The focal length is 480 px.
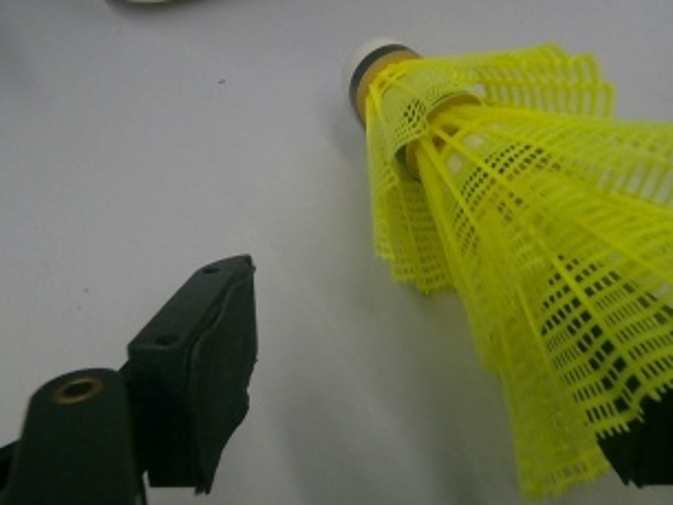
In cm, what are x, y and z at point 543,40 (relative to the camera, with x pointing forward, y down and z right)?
(18.6, -8.4, 8.2)

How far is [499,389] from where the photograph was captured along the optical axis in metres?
0.12

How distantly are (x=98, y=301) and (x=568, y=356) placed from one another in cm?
11.7

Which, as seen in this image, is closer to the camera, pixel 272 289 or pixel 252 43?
pixel 272 289

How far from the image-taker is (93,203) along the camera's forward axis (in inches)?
5.88

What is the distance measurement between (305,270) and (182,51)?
0.360 feet

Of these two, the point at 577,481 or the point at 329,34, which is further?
the point at 329,34

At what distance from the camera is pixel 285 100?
6.74 inches

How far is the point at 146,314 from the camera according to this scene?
129mm

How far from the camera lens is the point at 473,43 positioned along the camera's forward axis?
0.19m

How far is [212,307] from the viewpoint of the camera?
0.08 m

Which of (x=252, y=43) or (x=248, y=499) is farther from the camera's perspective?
(x=252, y=43)

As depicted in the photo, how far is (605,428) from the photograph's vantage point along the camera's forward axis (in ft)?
0.21

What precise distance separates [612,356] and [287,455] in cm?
7.4

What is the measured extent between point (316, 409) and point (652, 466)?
0.232ft

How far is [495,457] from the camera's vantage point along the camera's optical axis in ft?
0.35

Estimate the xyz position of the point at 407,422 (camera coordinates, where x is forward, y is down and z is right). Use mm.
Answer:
(112, 40, 17)
